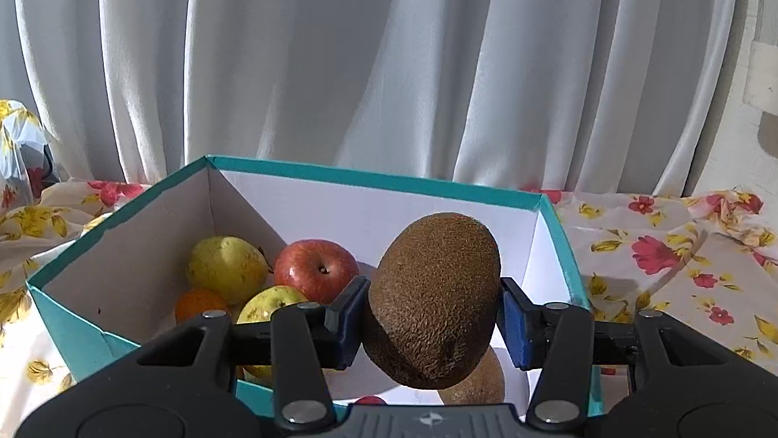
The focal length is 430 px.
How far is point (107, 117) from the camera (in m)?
0.45
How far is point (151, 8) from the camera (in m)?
0.38
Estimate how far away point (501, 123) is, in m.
0.52
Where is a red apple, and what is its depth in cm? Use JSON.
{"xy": [318, 267], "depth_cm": 30.0}
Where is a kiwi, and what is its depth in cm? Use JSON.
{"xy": [432, 298], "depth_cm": 11.3}
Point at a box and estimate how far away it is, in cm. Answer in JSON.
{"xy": [108, 293], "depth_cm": 21.8}
